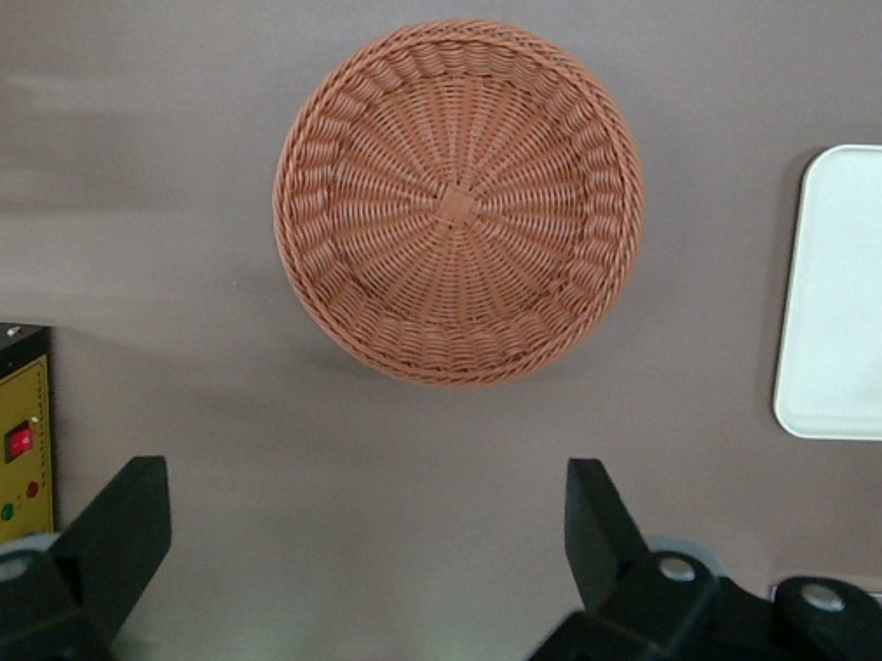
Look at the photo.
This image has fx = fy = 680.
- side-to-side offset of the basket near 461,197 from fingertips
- right 4.7 cm
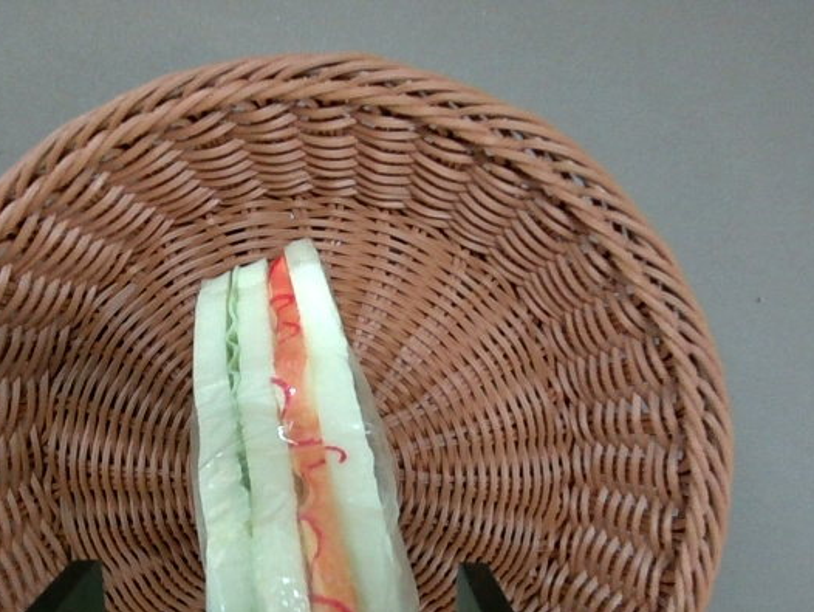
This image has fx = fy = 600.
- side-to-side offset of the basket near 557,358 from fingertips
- right 10.6 cm
